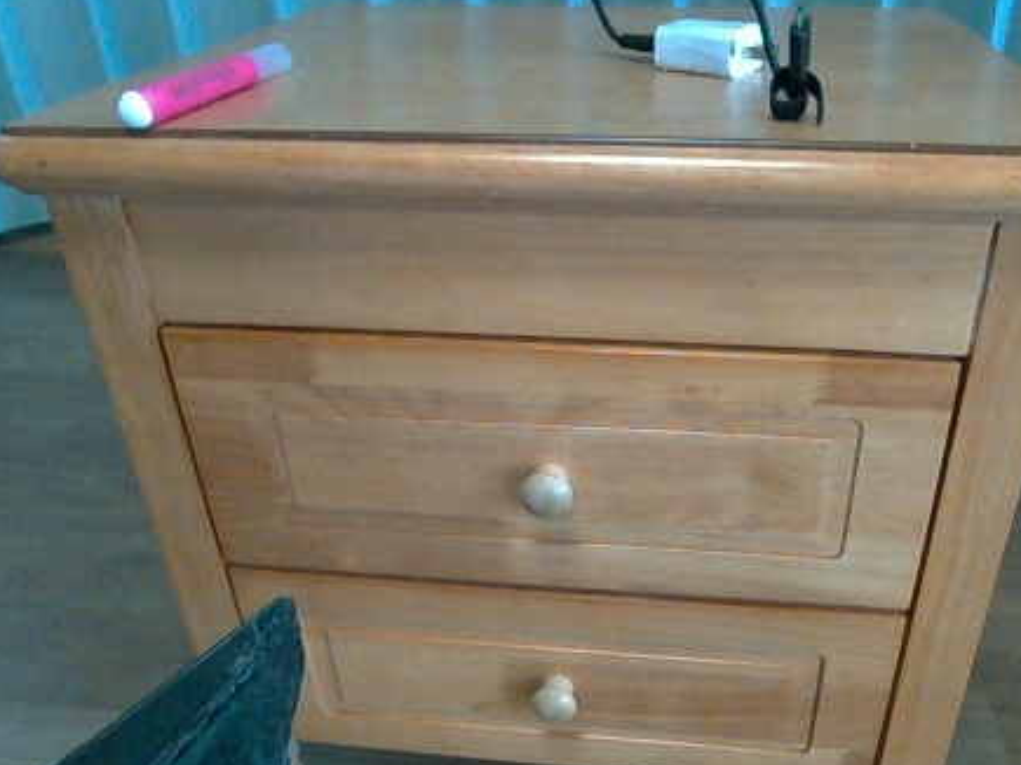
Suppose the image is cut in two down the middle and only the left piece is saved. Is the part of the drawer @ (771, 477) in the saved piece?
=> No
Which side should I shove the drawer @ (771, 477) from, left or right, so it slides out of the frame across the closer side edge?
=> Left
